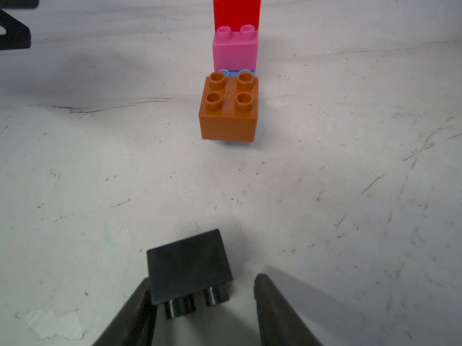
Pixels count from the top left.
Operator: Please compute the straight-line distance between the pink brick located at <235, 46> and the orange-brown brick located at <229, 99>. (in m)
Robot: 0.052 meters
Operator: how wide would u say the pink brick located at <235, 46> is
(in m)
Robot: 0.031 meters
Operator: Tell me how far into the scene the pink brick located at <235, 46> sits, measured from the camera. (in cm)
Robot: 13.8 centimeters
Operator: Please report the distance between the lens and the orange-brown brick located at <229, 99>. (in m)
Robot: 0.111 meters
